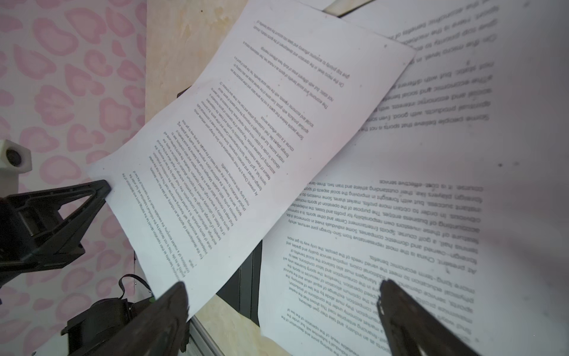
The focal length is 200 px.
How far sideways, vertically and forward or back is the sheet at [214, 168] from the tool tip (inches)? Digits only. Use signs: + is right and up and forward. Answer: (-2.8, 0.0, 5.3)
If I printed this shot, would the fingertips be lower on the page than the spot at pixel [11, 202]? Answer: yes
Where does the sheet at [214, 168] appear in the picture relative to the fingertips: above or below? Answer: above
